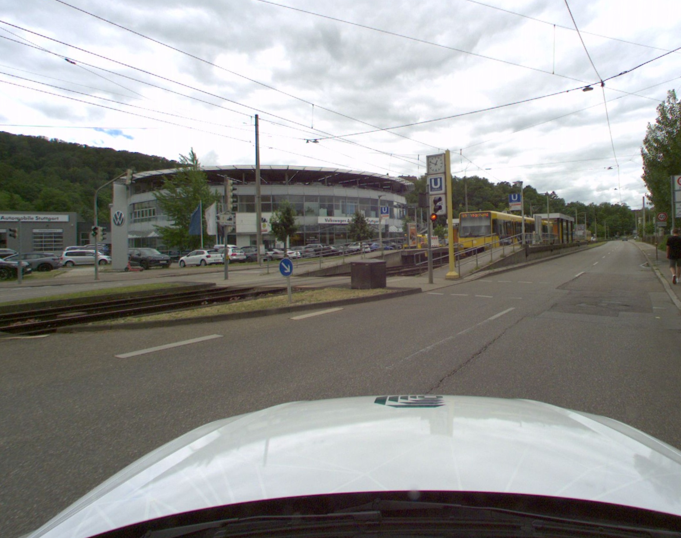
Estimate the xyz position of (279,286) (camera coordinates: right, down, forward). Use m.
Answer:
(-1.96, 0.56, 14.68)

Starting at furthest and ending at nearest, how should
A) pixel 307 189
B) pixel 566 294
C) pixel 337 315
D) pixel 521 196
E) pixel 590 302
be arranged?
pixel 307 189, pixel 521 196, pixel 566 294, pixel 590 302, pixel 337 315

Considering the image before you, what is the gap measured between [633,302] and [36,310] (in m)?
15.1

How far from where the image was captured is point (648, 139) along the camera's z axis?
24.2 metres

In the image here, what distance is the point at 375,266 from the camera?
39.3 ft

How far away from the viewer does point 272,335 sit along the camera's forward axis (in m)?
6.77

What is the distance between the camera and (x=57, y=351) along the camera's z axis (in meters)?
6.27

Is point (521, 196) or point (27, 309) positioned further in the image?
point (521, 196)

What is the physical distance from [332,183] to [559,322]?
60.7 m

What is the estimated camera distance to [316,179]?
7362 centimetres

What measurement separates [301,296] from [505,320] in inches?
191

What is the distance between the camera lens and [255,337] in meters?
6.78

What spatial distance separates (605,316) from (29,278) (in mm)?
29975

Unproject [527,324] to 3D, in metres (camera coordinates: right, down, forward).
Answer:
(3.28, 0.96, 6.99)

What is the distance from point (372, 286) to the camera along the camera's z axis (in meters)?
12.0

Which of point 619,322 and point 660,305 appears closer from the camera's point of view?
point 619,322

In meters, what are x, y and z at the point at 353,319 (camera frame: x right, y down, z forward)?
(0.29, 0.91, 7.93)

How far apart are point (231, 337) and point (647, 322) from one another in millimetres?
7006

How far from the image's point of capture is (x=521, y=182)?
24040 mm

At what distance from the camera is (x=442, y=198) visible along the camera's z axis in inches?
601

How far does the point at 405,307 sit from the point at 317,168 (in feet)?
184

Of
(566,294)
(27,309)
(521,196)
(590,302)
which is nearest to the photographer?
(590,302)

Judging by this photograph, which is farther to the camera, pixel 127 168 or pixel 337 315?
pixel 127 168
